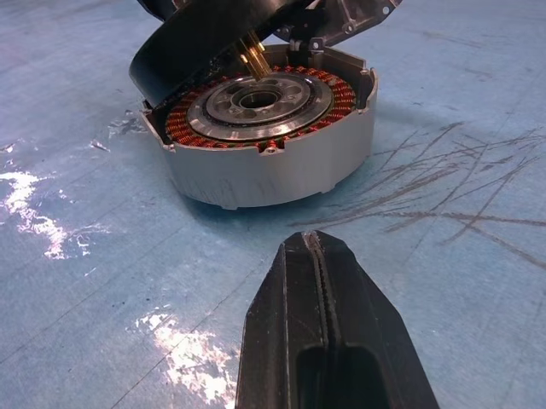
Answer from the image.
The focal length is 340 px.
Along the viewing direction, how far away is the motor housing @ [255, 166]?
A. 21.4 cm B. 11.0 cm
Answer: B
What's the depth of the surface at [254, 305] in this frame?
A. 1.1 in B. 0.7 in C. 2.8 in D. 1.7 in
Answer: C
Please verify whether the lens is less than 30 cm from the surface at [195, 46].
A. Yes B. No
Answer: A
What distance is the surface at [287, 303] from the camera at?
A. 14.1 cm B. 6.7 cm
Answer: B
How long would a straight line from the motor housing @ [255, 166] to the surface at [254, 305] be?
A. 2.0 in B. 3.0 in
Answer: A
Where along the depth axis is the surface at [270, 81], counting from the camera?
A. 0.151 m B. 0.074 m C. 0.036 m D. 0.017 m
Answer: A
